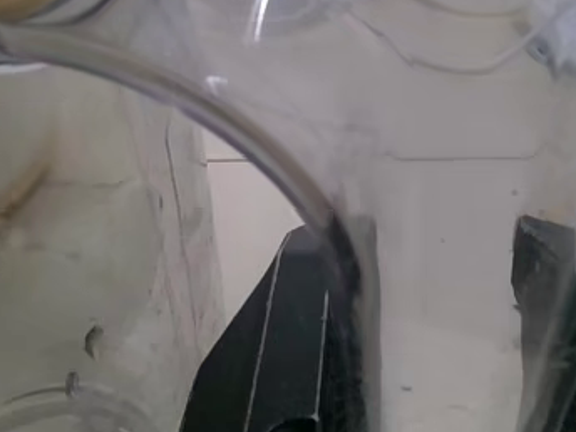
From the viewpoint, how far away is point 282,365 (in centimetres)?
6.6

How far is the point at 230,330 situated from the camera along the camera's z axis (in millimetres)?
70

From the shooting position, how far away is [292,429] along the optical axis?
6.3 cm

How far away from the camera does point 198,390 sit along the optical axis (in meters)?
0.065

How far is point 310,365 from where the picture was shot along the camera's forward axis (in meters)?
0.069

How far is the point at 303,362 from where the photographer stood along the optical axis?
0.224 ft

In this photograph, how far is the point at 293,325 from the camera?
7.0 cm
